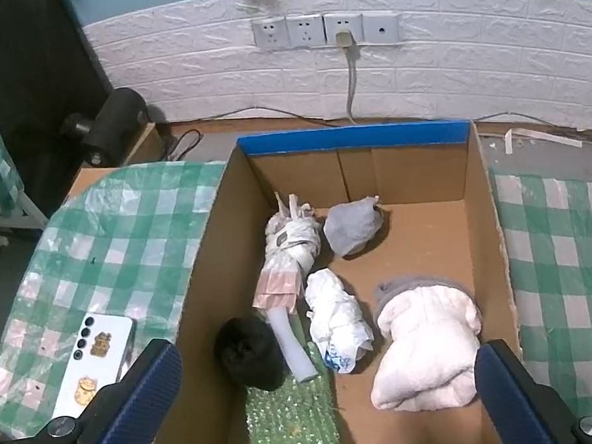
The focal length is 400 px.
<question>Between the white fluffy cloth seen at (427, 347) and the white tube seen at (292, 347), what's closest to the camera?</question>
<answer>The white fluffy cloth.</answer>
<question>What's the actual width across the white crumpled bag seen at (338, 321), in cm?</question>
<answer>Roughly 4.5 cm.</answer>
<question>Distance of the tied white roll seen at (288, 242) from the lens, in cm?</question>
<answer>Roughly 36.9 cm.</answer>
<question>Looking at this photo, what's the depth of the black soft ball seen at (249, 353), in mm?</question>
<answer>Roughly 304 mm.</answer>
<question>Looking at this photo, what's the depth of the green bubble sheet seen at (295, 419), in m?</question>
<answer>Roughly 0.293 m.</answer>
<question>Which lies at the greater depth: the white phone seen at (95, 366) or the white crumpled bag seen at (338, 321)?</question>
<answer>The white phone.</answer>
